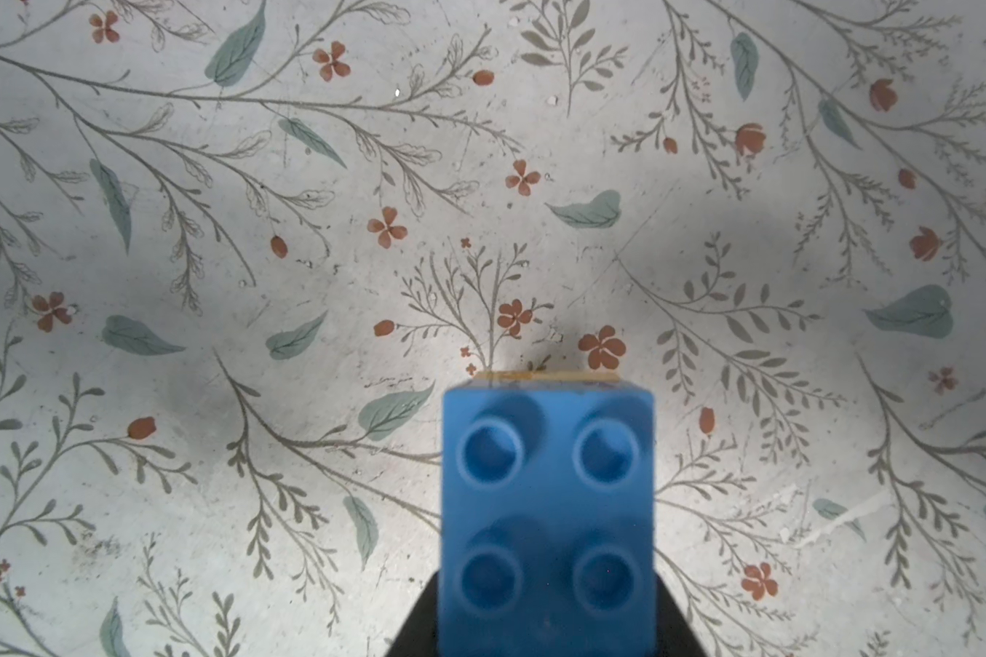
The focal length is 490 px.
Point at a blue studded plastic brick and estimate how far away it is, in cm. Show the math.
Location: (546, 589)
Edges: (440, 571), (653, 571)
Span in the image = 653 - 440 = 213 px
Actual span ~ 2.9 cm
Depth = focal length * actual span / span in the image = 490 * 2.9 / 213 = 6.7 cm
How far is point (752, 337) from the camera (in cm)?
18.5
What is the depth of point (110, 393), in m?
0.183
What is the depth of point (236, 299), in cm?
18.4
